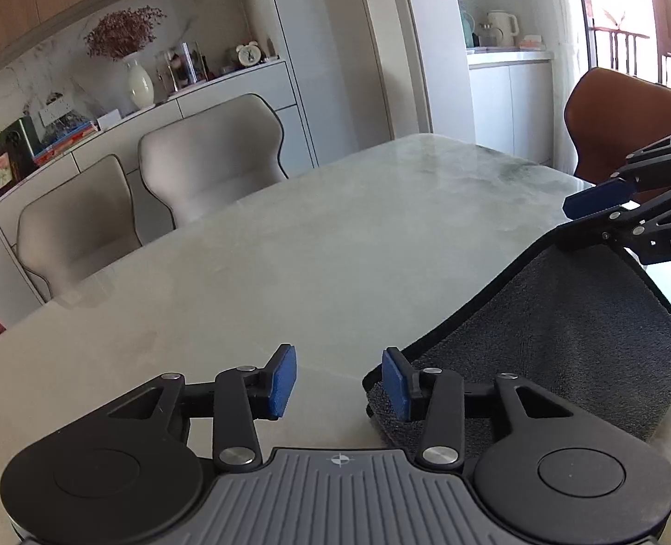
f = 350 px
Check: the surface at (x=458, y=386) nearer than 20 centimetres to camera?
yes

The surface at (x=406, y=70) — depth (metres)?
I'd say 1.126 metres.

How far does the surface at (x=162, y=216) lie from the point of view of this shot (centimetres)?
The surface at (x=162, y=216) sits about 113.3 centimetres away.

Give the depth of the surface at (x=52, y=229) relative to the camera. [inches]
Its depth is about 30.5 inches.

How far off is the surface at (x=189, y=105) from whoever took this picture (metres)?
The camera is 1.016 metres from the surface at (x=189, y=105).

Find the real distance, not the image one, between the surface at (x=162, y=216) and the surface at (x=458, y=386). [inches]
Around 49.5 inches.

